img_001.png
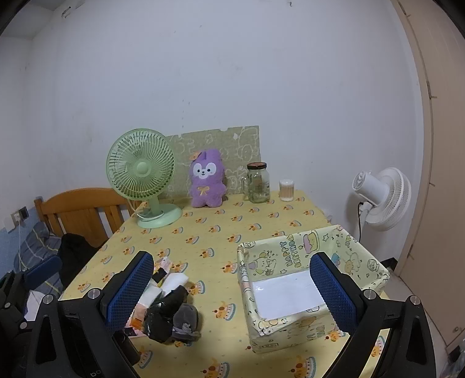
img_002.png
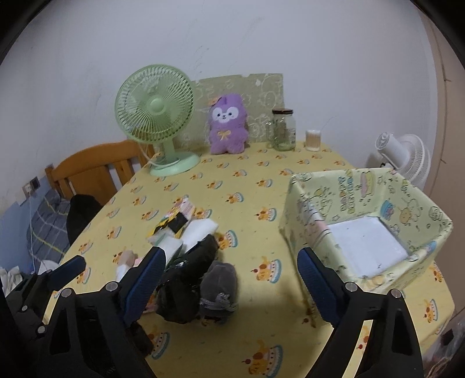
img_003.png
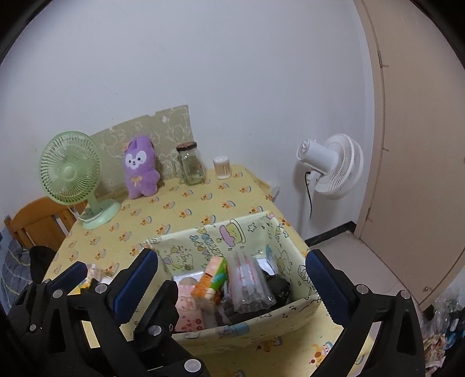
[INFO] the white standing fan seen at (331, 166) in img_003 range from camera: 0.616 m.
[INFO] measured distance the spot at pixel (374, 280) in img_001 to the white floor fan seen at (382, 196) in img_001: 0.597 m.
